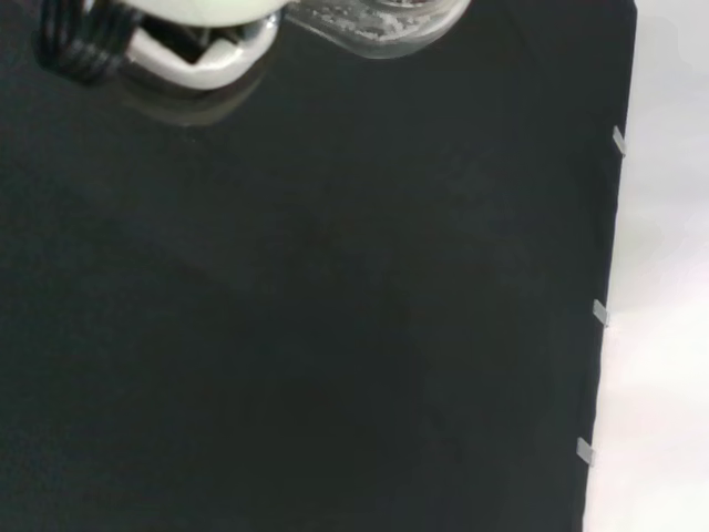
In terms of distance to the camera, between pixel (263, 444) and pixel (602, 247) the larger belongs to pixel (602, 247).
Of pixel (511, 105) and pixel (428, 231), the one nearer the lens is pixel (428, 231).
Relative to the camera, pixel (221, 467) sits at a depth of 365 millimetres.
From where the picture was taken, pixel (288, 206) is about 419 millimetres away.
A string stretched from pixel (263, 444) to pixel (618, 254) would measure 635 millimetres.
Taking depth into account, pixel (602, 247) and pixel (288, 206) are 560 millimetres apart.
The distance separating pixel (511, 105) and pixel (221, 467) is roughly 471 millimetres.
